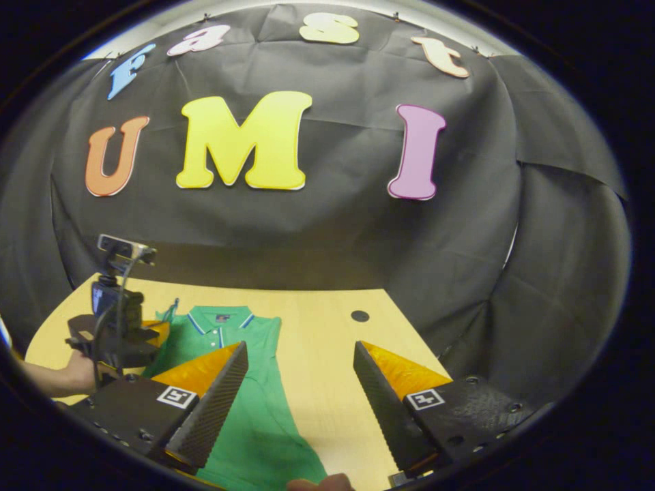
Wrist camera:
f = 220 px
1. Say the depth of the table @ [316, 340].
18.6 inches.
2. Nearer to camera: the spot at pixel [332, 364], or the spot at pixel [225, 316]?
The spot at pixel [332, 364].
3. Which is nearer to the camera, would you say: the spot at pixel [392, 289] or the spot at pixel [389, 335]?
The spot at pixel [389, 335].
